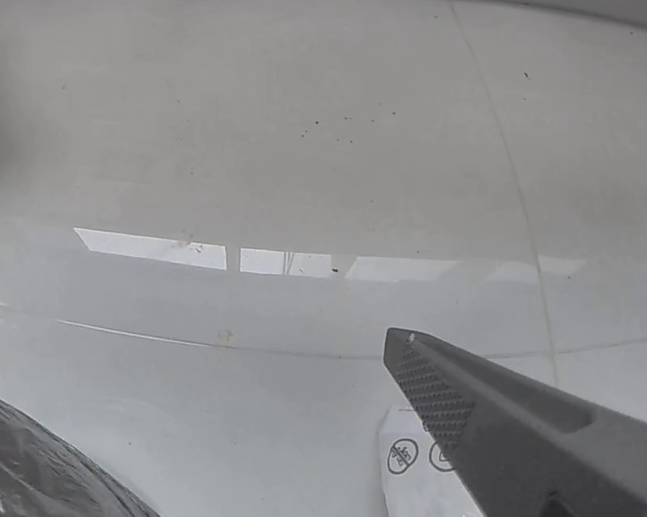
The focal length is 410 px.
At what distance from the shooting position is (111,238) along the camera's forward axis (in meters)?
0.32

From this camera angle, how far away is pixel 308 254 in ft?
1.16

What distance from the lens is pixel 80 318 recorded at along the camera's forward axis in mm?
297

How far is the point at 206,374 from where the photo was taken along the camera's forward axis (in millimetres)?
307

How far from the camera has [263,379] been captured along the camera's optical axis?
31.4 centimetres

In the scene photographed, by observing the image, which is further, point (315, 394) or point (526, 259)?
point (526, 259)

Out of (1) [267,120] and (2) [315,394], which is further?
(1) [267,120]

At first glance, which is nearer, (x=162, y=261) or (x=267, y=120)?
(x=162, y=261)

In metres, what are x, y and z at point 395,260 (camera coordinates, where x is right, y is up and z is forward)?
(0.059, -0.002, 0.364)

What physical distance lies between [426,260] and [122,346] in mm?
254

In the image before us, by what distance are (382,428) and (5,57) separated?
1.829 feet

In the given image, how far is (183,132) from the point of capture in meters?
0.37

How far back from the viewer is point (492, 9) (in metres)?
0.52

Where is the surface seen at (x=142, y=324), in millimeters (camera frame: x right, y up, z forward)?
(-134, -56, 307)

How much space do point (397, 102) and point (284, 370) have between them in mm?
285

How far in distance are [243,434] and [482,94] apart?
16.08 inches

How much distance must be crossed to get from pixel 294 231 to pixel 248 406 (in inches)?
5.62

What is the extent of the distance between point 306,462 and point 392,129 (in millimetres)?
300

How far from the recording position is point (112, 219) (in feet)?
1.08

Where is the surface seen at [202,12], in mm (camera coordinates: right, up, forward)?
(-136, 298, 433)

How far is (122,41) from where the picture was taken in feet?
1.31
